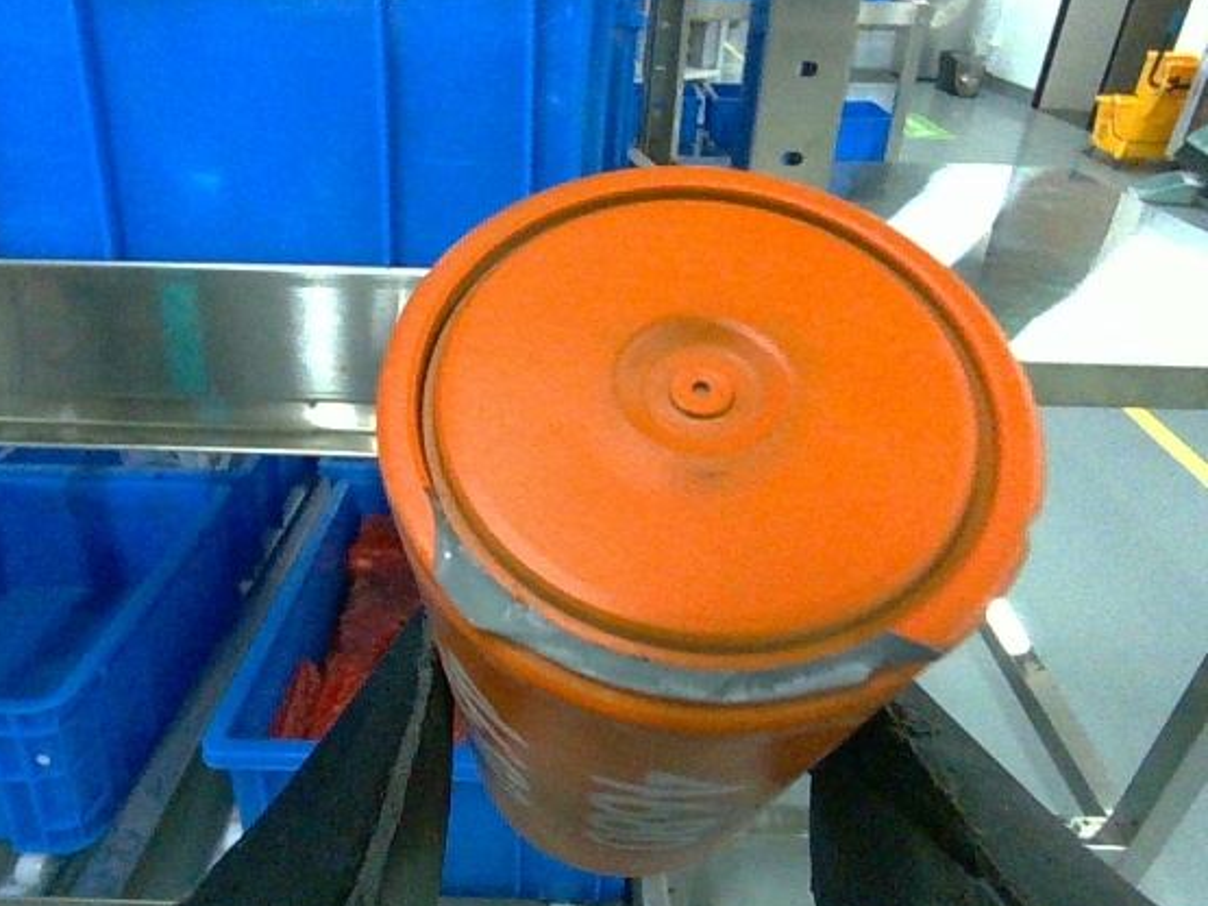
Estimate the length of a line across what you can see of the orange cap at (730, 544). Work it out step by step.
True size ≈ 4.6 cm
Endpoints: (467, 238), (874, 712)
Size in pixels = √((874 - 467)² + (712 - 238)²) = 625 px
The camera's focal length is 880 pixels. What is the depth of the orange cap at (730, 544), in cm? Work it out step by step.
Distance = focal length × true size / size in pixels = 880 × 4.6 / 625 = 6.5 cm
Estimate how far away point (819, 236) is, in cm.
6.7
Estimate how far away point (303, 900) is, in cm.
6.2
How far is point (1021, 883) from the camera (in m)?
0.063
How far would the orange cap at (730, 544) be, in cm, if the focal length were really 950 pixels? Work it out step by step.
Distance = focal length × true size / size in pixels = 950 × 4.6 / 625 = 7.0 cm
